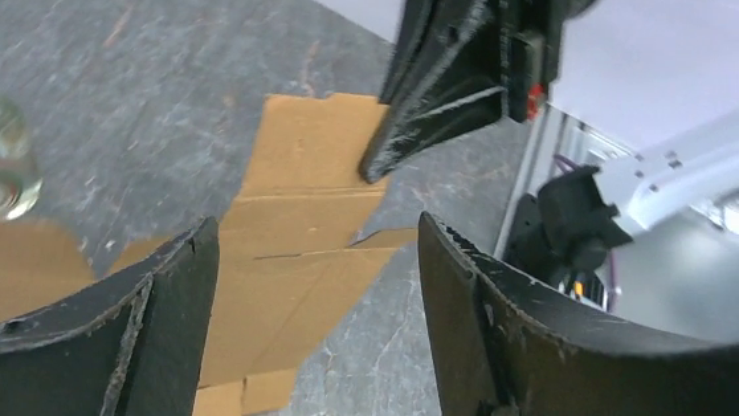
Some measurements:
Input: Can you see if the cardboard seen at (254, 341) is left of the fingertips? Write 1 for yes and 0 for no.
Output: 1
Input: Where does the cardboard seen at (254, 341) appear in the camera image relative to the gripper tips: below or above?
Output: below
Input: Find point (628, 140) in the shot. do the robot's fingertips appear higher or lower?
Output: lower
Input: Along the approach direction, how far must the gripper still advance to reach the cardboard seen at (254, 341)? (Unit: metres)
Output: 0.054
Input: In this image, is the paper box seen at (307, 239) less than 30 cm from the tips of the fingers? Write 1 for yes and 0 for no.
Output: 1
